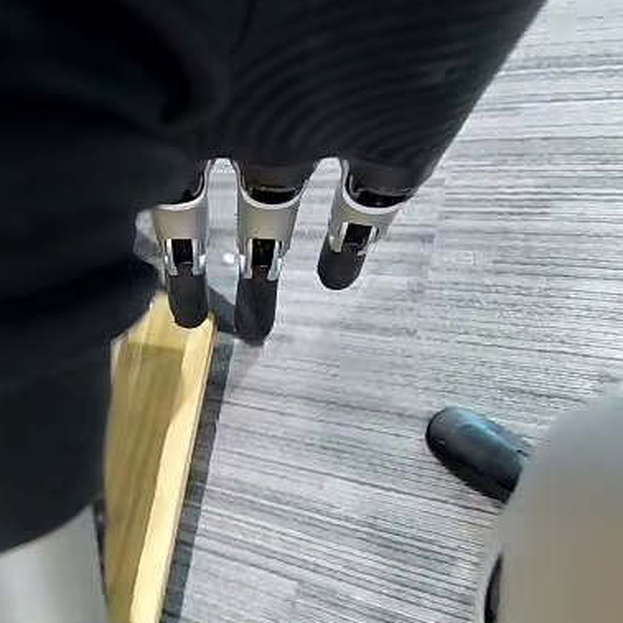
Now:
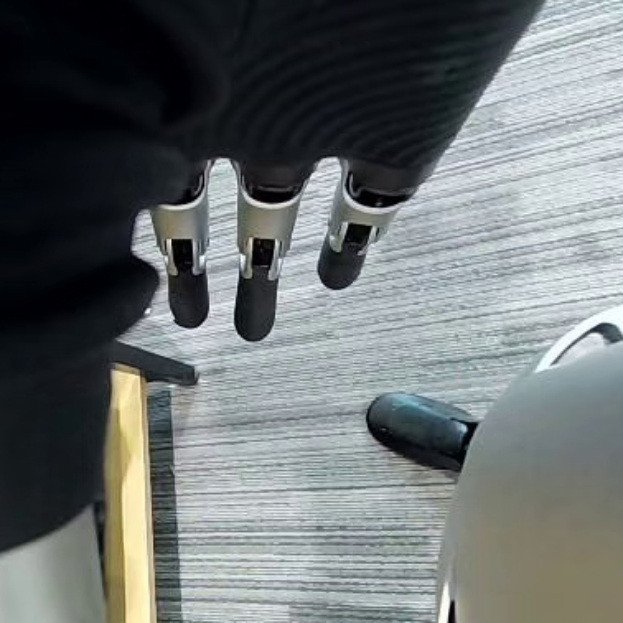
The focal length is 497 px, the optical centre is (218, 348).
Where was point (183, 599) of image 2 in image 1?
[196, 546]
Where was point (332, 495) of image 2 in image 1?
[368, 491]
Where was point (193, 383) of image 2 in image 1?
[258, 345]
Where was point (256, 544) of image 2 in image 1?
[279, 516]
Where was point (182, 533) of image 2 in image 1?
[210, 485]
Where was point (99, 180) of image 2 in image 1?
on the gripper
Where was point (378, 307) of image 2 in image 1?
[471, 319]
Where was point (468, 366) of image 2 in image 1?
[550, 404]
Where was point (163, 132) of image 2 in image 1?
on the gripper
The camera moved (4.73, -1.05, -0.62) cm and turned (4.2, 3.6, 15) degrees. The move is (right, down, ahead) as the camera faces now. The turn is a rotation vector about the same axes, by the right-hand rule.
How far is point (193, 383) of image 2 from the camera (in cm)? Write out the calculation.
In image 1: (258, 345)
Lens distortion: small
Without the rotation = (258, 345) rotated by (-4.2, -3.6, -15) degrees = (230, 375)
Parallax in x = 230 − 193 = 37 px
Pixels from centre = 230 − 218 = 12 px
Depth = (focal length × move right − pixels from centre × move ahead) ÷ parallax = (497 × 4.73 − 12 × (-0.62)) ÷ 37 = (2350.81 − (-7.44)) ÷ 37 = 2358.25 ÷ 37 = 63.7 cm
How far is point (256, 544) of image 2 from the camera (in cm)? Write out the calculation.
In image 1: (279, 516)
Lens distortion: small
Without the rotation = (279, 516) rotated by (-4.2, -3.6, -15) degrees = (296, 538)
Parallax in x = 296 − 256 = 40 px
Pixels from centre = 296 − 218 = 78 px
Depth = (focal length × move right − pixels from centre × move ahead) ÷ parallax = (497 × 4.73 − 78 × (-0.62)) ÷ 40 = (2350.81 − (-48.36)) ÷ 40 = 2399.17 ÷ 40 = 60.0 cm
